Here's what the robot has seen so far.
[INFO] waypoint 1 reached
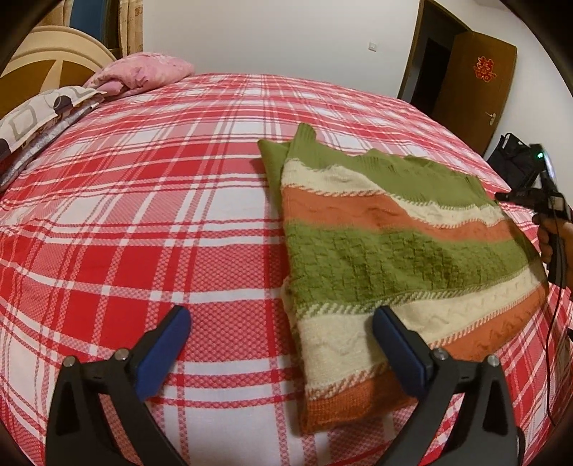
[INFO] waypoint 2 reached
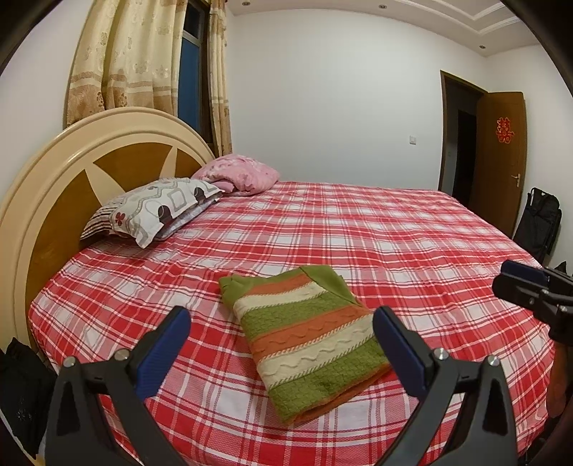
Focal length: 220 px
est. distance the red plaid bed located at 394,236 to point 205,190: 80.5 cm
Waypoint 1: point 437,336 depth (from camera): 10.5 cm
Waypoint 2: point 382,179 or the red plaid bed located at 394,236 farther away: point 382,179
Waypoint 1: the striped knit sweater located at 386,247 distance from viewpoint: 12.8 cm
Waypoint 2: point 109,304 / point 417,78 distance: 307.6 cm
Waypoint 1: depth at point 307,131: 21.9 cm
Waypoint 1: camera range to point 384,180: 22.7 cm
